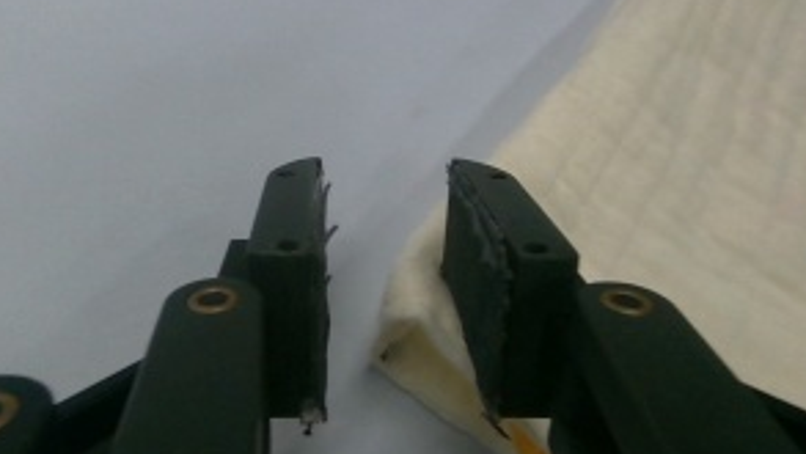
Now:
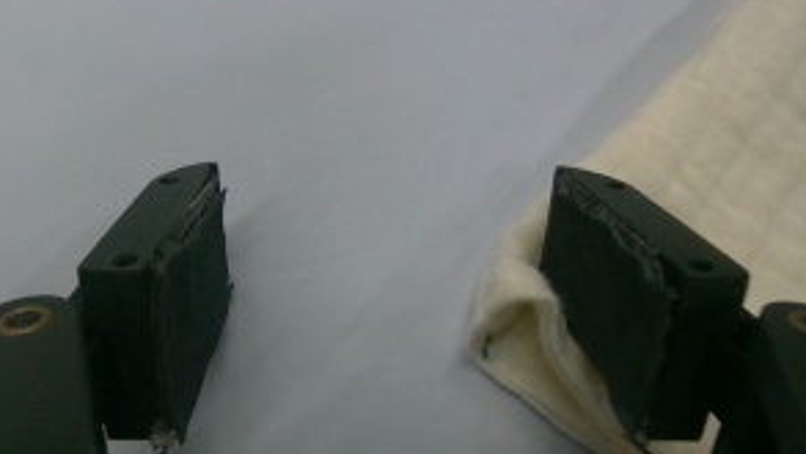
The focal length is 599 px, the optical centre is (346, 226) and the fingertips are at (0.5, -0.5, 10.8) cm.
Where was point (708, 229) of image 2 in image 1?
[587, 225]
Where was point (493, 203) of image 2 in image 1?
[399, 210]
